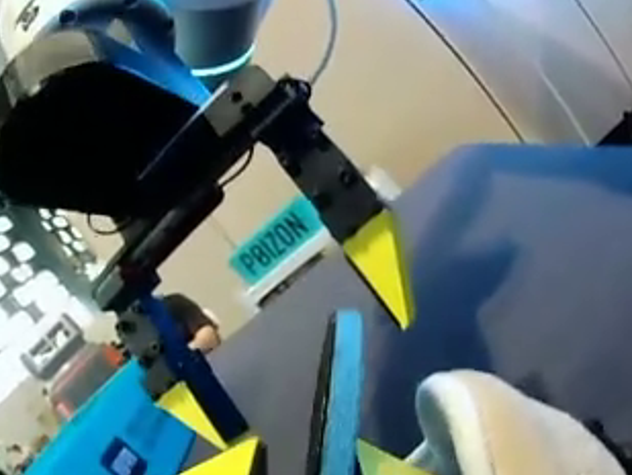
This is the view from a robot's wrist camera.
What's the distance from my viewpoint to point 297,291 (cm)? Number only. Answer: 87.6
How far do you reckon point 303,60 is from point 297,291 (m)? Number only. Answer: 1.461
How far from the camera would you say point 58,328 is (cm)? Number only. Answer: 322.0
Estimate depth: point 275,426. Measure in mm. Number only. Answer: 420
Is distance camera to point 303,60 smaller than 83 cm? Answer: No
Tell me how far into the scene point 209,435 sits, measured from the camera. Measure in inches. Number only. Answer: 6.3
